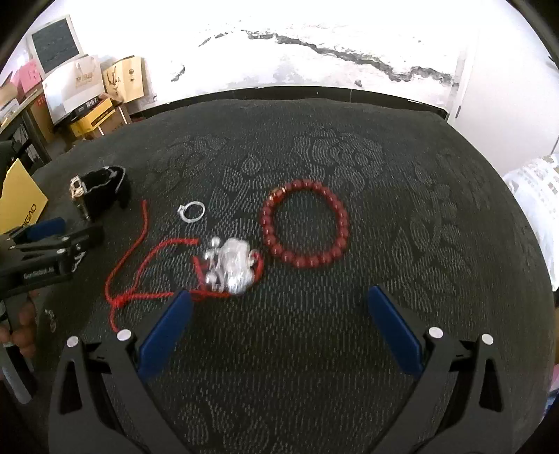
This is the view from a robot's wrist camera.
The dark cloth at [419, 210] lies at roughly 14.5cm from the camera.
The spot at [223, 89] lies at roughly 119.8cm from the camera.
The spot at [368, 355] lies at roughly 9.2cm from the camera.
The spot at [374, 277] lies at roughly 11.8cm from the camera.
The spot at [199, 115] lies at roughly 25.5cm from the camera.
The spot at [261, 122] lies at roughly 22.4cm from the camera.
